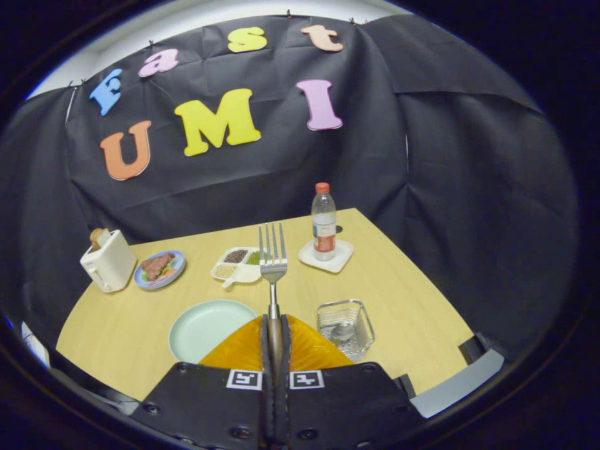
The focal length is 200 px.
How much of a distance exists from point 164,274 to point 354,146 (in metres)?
0.969

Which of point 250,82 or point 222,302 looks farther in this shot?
point 250,82

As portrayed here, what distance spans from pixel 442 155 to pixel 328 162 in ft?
1.778

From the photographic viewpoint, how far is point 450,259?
0.752 m

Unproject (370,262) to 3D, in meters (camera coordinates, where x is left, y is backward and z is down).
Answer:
(-0.189, -0.502, 0.113)

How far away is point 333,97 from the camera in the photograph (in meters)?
0.732

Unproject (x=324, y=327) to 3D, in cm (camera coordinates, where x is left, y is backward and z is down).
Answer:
(-4.7, -30.8, 20.5)

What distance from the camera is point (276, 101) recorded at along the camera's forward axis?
714 mm

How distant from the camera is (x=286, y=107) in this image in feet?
2.402

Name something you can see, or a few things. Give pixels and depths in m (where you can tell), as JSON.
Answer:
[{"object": "white coaster", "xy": [339, 256], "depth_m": 0.536}, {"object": "white toaster", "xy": [108, 261]}, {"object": "worktop", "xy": [414, 294], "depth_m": 0.374}]

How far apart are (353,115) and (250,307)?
96.1 centimetres

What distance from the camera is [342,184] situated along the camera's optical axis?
93.9 centimetres

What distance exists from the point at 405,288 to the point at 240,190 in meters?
0.756

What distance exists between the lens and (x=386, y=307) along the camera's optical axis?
357 mm

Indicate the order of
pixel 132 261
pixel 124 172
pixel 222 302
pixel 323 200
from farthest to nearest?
pixel 124 172, pixel 132 261, pixel 323 200, pixel 222 302

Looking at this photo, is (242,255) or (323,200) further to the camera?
(242,255)

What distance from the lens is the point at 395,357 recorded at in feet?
0.777

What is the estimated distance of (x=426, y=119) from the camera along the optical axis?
0.635 metres
